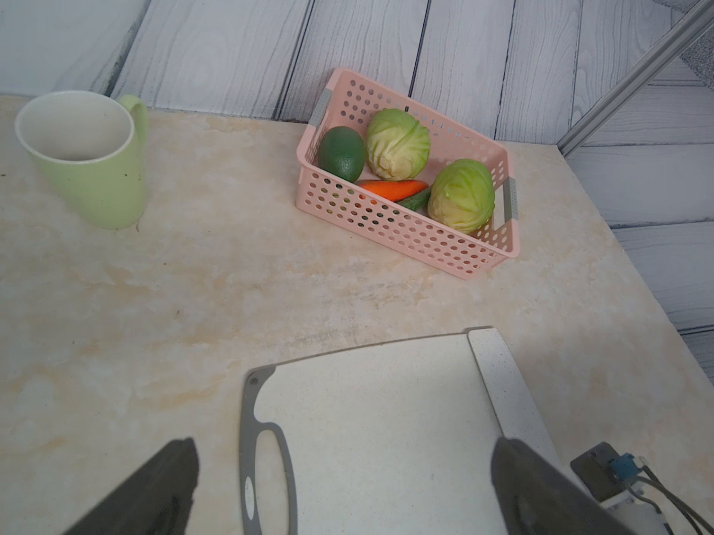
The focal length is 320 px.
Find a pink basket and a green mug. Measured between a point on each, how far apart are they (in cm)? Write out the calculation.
Pink basket: pixel (335, 200), depth ≈ 38.2 cm
Green mug: pixel (83, 134), depth ≈ 29.2 cm
Gap across the image ≈ 23.7 cm
Depth gap = 38.2 - 29.2 = 9.0 cm
Total distance = sqrt(gap across the image^2 + depth gap^2) = sqrt(23.7^2 + 9.0^2) = 25.4 cm
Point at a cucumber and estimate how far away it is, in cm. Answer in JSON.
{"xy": [417, 200], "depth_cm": 46.1}
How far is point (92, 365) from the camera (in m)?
0.274
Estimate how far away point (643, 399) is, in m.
0.449
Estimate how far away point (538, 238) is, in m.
0.540
